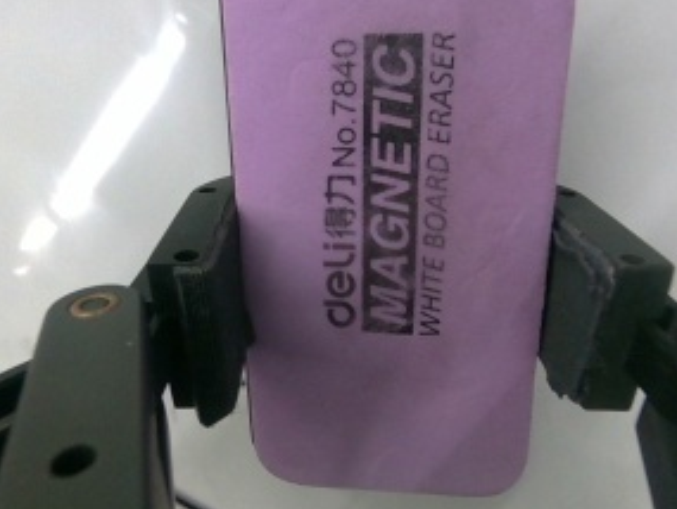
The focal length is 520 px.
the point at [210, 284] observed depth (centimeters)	7.7
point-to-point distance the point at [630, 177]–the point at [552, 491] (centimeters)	8.5
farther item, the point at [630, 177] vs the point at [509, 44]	point at [630, 177]
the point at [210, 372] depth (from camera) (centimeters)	8.1
